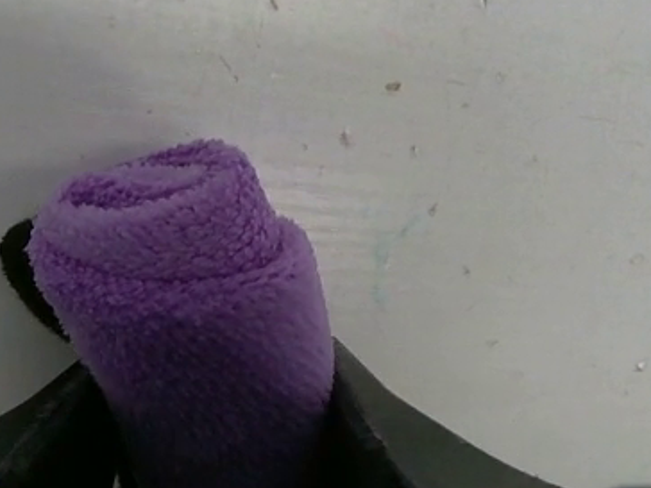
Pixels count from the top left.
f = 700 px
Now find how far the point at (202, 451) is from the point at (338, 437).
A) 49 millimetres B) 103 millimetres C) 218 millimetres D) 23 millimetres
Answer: D)
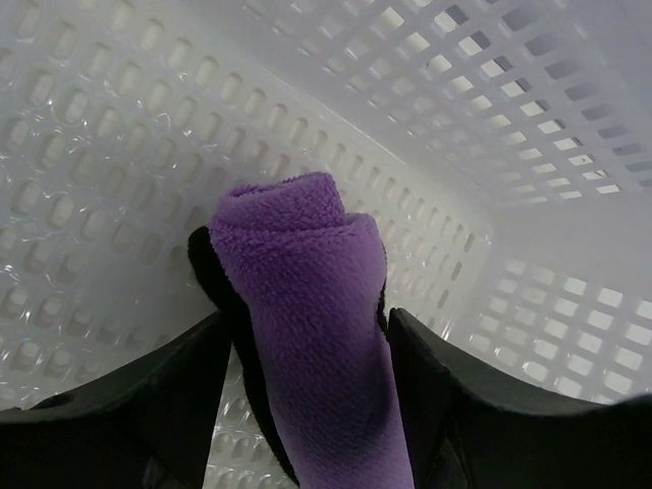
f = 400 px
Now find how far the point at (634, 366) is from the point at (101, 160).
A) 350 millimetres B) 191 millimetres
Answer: B)
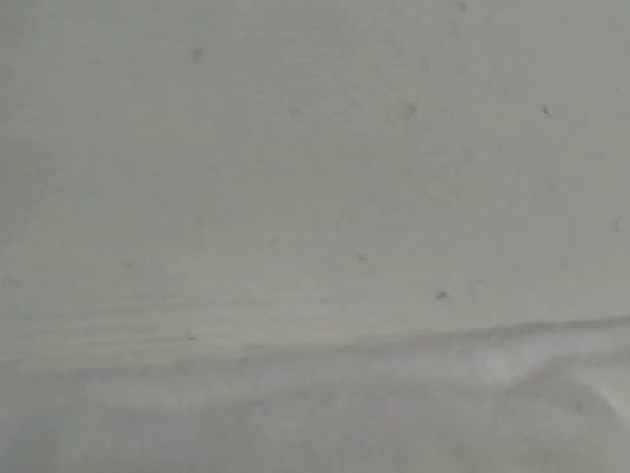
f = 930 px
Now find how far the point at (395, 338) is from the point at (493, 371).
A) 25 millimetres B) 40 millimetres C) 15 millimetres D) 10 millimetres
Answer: B)
